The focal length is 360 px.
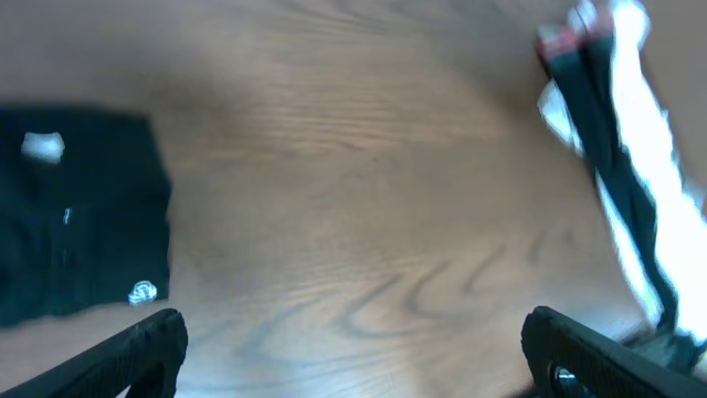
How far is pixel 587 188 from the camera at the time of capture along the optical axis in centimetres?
67.1

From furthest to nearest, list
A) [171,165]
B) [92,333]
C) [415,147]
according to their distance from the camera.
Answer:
1. [415,147]
2. [171,165]
3. [92,333]

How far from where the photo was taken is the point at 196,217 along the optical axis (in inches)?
16.07

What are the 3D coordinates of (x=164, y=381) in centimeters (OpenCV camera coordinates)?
(-4.6, 4.4, 8.5)

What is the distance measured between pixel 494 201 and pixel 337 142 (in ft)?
0.90

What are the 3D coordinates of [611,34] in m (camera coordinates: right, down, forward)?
(0.470, -0.302, 0.652)

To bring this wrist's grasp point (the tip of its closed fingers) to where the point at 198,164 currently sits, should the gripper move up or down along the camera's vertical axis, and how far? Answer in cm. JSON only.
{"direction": "up", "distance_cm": 7.5}

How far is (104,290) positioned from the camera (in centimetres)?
32.5

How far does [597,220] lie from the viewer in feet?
2.16

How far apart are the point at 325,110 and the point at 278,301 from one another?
0.868 ft

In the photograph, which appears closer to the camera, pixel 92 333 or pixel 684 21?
pixel 92 333

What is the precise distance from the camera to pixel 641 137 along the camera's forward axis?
65.2 cm

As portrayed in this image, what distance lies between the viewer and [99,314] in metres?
0.35

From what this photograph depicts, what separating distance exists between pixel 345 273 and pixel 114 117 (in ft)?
1.03

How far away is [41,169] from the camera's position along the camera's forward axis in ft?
1.09

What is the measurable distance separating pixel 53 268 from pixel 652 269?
0.88 m

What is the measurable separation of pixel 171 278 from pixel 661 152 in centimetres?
84.1

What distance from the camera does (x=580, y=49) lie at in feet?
2.25

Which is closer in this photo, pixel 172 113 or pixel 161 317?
pixel 161 317

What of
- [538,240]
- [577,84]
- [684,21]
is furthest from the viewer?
[684,21]

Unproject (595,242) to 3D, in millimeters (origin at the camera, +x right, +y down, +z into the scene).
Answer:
(433, 78, 642)

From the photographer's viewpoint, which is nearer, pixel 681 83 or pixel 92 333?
pixel 92 333

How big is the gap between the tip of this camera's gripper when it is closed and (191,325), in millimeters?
348

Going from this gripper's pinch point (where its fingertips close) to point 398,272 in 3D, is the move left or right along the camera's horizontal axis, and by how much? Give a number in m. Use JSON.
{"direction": "right", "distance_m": 0.058}

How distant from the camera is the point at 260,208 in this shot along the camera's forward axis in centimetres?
43.8

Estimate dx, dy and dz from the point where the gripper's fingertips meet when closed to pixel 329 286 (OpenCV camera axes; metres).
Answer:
(-0.031, 0.075, 0.350)

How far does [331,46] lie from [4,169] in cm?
40.8
